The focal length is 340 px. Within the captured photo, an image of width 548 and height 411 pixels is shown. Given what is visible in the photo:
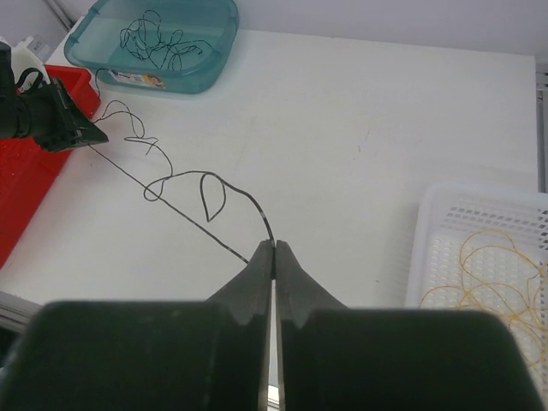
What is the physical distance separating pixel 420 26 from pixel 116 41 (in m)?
0.711

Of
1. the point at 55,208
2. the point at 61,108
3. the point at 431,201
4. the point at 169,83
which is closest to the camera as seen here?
the point at 431,201

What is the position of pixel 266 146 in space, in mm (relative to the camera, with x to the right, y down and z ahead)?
(-16, -121, 642)

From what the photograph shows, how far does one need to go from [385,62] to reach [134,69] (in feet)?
1.707

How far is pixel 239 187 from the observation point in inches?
23.98

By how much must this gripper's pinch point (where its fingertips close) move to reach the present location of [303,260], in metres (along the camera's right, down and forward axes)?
(0.047, 0.064, 0.386)

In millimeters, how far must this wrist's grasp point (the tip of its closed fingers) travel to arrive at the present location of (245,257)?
408

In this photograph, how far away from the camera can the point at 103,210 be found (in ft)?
2.047

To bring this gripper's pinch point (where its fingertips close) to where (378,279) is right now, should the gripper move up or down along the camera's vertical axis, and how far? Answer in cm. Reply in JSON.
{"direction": "down", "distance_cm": 8.9}

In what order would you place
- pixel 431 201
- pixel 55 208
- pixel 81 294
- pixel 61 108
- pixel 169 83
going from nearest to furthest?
pixel 431 201, pixel 61 108, pixel 81 294, pixel 55 208, pixel 169 83

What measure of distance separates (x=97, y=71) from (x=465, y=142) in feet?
2.473

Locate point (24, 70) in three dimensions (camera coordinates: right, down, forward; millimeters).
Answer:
(-353, -196, 466)

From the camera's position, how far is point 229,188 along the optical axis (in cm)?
61.1

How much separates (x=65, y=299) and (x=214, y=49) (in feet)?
1.754

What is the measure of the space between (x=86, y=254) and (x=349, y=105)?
566 millimetres

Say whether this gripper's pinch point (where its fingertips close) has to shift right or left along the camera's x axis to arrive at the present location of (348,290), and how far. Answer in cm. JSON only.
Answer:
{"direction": "right", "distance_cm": 11.2}

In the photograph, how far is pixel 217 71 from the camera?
69.9 cm

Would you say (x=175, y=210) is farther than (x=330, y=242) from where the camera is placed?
Yes

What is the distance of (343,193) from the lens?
57.9 cm

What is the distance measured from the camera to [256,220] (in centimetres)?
57.6

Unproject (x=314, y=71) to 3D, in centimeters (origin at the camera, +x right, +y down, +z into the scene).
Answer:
(8.5, -29.7, 71.4)

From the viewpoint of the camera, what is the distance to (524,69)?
2.130 feet

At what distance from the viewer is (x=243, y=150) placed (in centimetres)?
64.5

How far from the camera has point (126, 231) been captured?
598mm

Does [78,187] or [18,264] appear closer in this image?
[18,264]

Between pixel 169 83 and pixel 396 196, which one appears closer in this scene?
pixel 396 196

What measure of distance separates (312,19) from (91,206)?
0.607 metres
